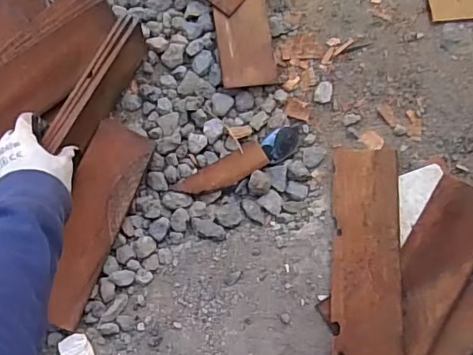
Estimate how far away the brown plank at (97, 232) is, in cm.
61.2
